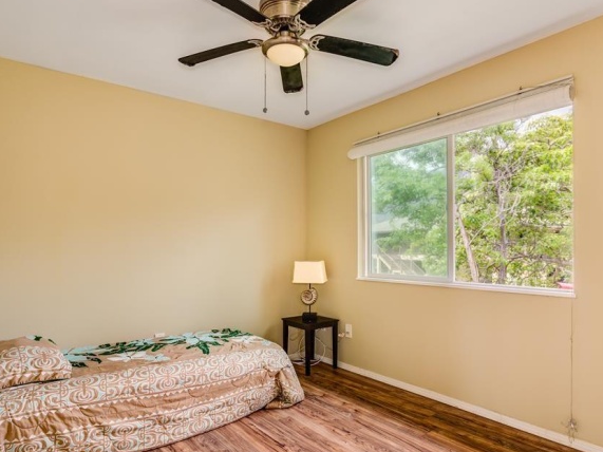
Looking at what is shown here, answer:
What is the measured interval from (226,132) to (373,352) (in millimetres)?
2609

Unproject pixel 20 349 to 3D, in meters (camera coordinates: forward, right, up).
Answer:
(2.30, -1.63, -0.72)

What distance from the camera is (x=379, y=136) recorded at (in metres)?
3.65

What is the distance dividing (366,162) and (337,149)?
44 cm

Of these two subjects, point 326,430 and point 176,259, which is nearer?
point 326,430

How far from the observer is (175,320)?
11.7 feet

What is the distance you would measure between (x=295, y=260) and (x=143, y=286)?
1677 millimetres

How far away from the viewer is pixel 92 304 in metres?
3.17

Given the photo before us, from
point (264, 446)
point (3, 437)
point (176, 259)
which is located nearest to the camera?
point (3, 437)

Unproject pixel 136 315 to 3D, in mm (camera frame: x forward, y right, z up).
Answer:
(3367, -1402, -771)

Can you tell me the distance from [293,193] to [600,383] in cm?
322

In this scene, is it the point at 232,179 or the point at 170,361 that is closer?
the point at 170,361

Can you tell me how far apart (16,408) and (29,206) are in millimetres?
1514

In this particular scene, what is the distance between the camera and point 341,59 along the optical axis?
2.85 metres

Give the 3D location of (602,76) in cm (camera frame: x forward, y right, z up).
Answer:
(229, 178, 88)

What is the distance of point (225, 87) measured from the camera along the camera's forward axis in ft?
11.2

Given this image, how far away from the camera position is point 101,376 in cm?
237

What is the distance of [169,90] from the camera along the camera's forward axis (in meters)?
3.51

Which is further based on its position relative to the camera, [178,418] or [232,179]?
[232,179]

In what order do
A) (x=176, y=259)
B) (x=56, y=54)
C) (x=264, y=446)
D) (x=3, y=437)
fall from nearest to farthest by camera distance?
(x=3, y=437) → (x=264, y=446) → (x=56, y=54) → (x=176, y=259)

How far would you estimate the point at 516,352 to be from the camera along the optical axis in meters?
2.59

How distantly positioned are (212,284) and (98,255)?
104 cm

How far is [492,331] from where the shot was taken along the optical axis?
2.73 m
